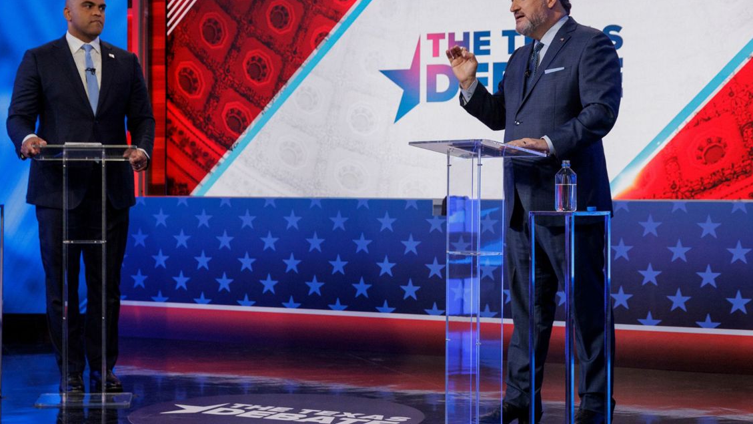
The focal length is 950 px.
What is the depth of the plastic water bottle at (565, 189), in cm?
280.9
